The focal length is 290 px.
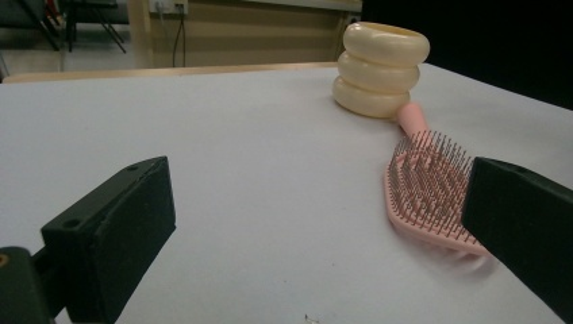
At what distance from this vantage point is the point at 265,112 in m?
0.344

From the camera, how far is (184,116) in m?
0.306

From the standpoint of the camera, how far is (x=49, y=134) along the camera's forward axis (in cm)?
24.3

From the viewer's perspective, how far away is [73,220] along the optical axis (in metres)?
0.056

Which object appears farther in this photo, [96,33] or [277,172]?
[96,33]

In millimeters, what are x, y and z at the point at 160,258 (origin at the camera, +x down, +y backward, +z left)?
(52, -157, 68)

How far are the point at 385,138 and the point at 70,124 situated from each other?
1.022 ft

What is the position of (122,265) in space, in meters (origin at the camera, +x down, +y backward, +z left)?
(0.022, -0.063, 0.036)

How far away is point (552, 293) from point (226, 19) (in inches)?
67.01

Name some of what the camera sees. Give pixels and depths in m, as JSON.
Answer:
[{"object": "brush", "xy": [425, 186], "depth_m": 0.232}]

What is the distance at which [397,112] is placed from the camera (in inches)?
14.27

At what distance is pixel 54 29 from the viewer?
114.63 inches

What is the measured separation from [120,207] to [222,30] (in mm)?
1678

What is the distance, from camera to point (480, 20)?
3.692 feet

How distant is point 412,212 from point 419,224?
13 millimetres

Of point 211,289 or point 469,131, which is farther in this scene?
point 469,131

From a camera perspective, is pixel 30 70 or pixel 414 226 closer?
pixel 414 226

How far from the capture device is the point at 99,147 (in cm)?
23.7
